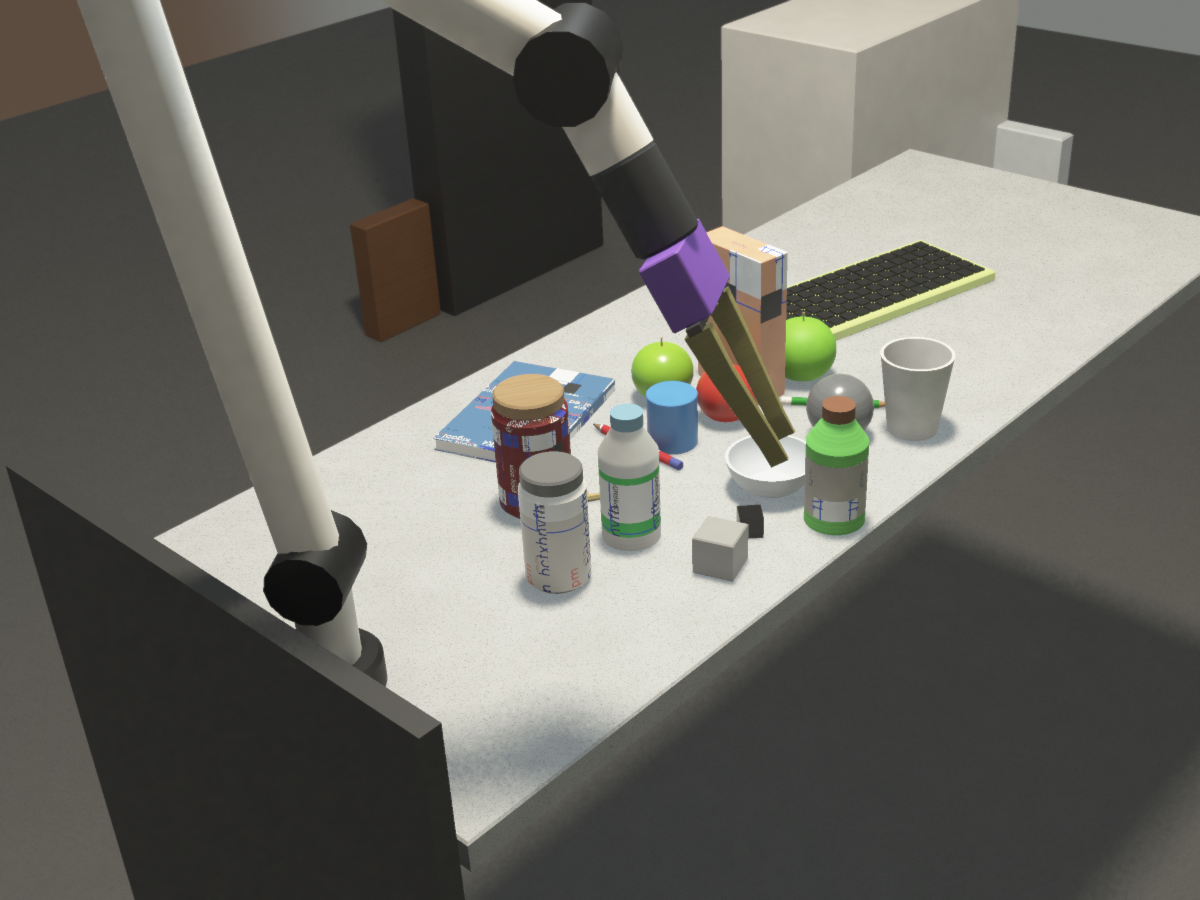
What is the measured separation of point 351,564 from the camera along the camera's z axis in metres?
1.156

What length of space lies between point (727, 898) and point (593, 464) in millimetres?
937

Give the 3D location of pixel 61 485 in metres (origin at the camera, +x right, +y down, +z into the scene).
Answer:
(-0.461, 0.030, 1.269)

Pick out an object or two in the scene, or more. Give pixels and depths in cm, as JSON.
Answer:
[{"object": "jar", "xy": [554, 522], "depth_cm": 127.9}, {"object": "keyboard", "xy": [884, 287], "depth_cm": 180.2}]

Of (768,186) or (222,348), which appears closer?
(222,348)

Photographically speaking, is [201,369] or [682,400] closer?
[682,400]

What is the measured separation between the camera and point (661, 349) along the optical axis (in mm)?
1588

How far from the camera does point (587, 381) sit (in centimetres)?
163.3

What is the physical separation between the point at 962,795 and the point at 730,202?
1.248 m

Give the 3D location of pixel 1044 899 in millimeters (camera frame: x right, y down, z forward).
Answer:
(641, 648, 2139)

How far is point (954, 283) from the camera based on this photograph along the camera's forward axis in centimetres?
180.6

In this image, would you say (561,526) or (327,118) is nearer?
(561,526)

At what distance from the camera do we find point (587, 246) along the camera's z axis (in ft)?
13.720

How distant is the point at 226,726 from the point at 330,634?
0.121 m

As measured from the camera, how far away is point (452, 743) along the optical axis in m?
1.164

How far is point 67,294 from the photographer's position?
4117mm

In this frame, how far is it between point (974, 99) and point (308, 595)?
222.9cm

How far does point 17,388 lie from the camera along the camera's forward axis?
3.648 meters
